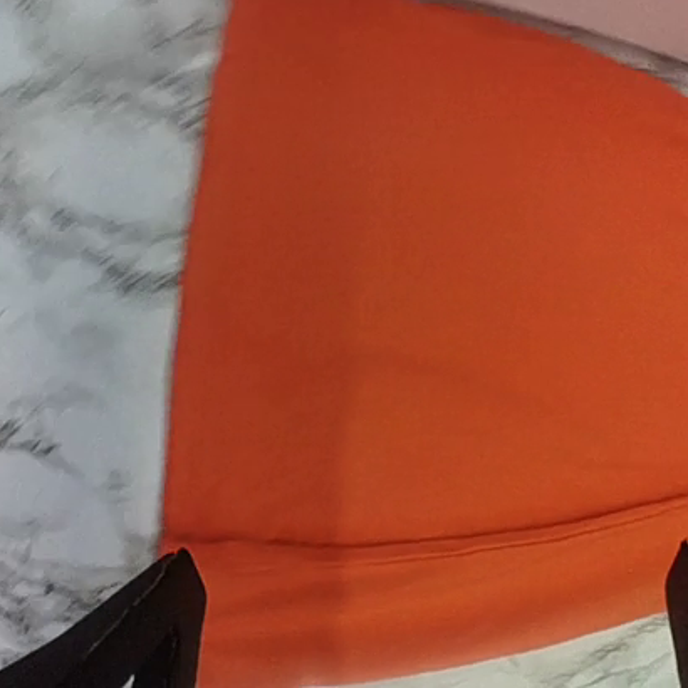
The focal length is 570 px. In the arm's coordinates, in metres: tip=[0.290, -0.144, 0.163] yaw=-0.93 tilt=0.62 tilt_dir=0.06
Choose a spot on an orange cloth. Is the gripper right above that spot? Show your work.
Orange cloth: at (529, 326)
Going straight down, the gripper lands at: (308, 446)
Offset right in the image ≈ 0.112 m
Offset up in the image ≈ 0.051 m
Image right, in the arm's axes = (cos(yaw), sin(yaw)) = (cos(-0.93), sin(-0.93)) = (0.598, -0.802)
Image up, in the arm's axes = (-sin(yaw), cos(yaw)) = (0.802, 0.598)
Move = offset right × image right + offset up × image up = 0.112 × (0.598, -0.802) + 0.051 × (0.802, 0.598) = (0.108, -0.059) m
Target = tip + move = (0.290, -0.144) + (0.108, -0.059) = (0.398, -0.203) m
Length of the move = √(0.108² + (-0.059)²) = 0.123 m
Lined up (within 0.02 m)? 0.123 ≥ 0.02, so no
